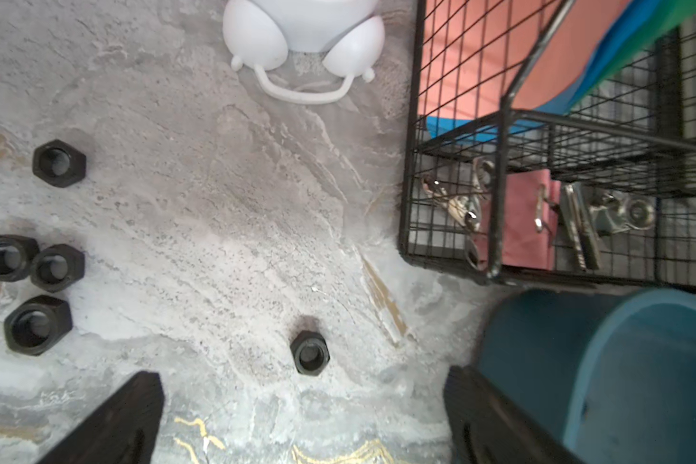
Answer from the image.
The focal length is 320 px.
<question>What lateral offset separates the small black hexagonal nut at pixel (38, 323) from the gripper's fingertips? No need to be exact.</question>
<answer>Should be 0.12 m left.</answer>
<question>How far forward must the end effector still travel before its fingertips draw level with the small black hexagonal nut at pixel (38, 323)? No need to be exact.</question>
<answer>Something like 0.04 m.</answer>
